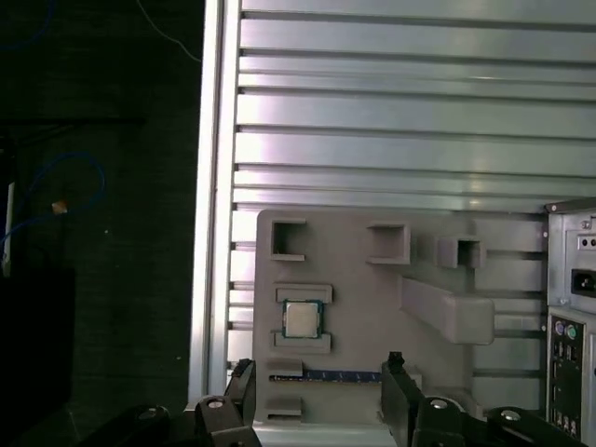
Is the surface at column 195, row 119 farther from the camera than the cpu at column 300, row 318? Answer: yes
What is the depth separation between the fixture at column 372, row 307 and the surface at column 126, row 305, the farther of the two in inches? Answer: ~34 inches
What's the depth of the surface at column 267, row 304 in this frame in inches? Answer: ~14 inches
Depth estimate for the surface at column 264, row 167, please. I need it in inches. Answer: ~15 inches
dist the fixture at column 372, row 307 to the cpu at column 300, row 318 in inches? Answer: ~3 inches
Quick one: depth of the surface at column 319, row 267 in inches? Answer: ~14 inches
